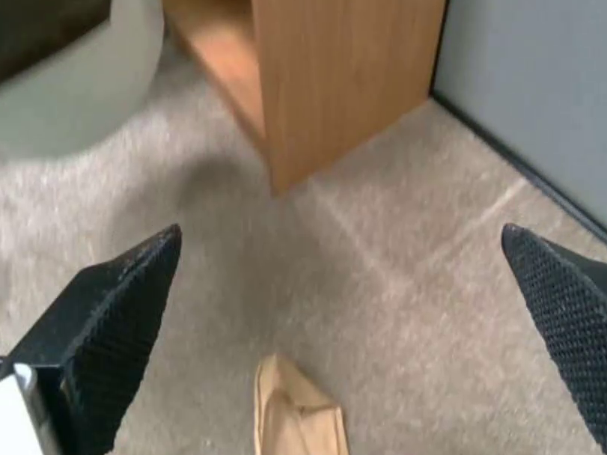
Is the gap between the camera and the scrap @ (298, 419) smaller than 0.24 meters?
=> No.
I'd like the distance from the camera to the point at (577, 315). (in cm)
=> 8.5 centimeters.
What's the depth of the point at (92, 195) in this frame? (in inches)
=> 20.9 inches.
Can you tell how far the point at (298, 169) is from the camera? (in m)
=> 0.538 meters.
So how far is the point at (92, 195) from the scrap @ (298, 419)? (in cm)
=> 39.8 centimeters.
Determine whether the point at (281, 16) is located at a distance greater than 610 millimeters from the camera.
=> No.
